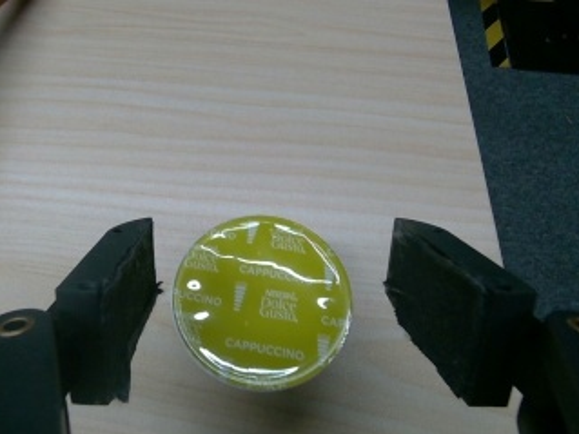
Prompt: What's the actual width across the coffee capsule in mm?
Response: ~45 millimetres

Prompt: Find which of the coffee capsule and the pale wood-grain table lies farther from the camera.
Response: the pale wood-grain table

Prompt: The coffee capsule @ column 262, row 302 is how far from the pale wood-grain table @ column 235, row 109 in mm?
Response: ~116 millimetres

